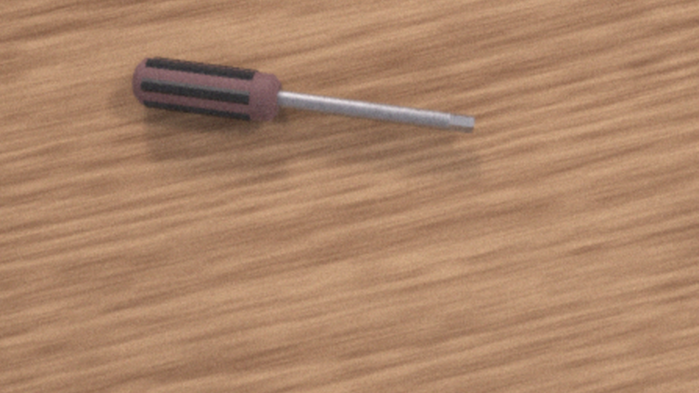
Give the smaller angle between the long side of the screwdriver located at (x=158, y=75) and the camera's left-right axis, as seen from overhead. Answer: ~8°
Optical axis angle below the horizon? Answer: ~81°
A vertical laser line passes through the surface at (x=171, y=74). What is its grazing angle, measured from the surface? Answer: ~83°
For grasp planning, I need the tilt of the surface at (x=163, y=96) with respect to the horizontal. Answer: ~51°
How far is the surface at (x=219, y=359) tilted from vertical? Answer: ~90°
